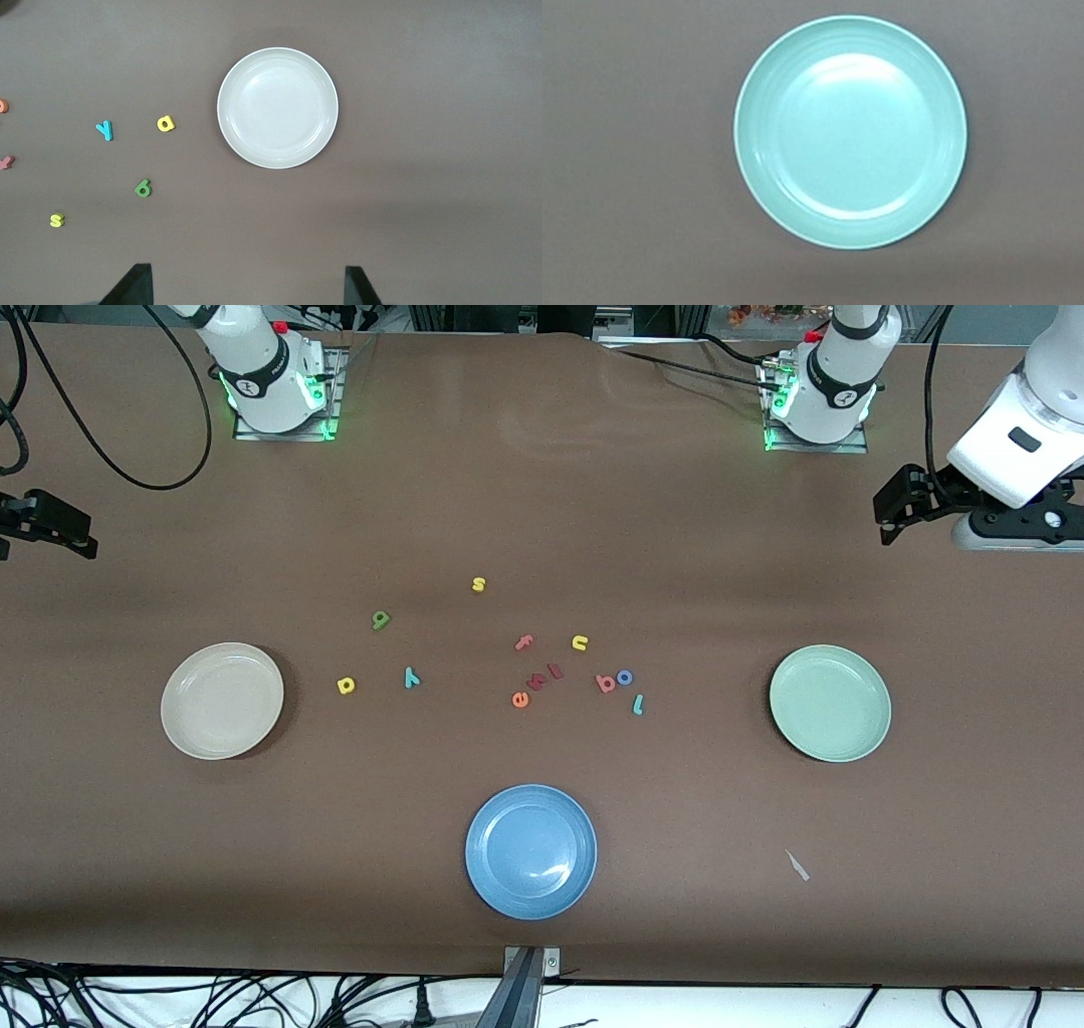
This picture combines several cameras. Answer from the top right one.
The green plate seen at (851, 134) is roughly 0.199 m across.
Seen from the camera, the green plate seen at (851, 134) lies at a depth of 0.594 m.
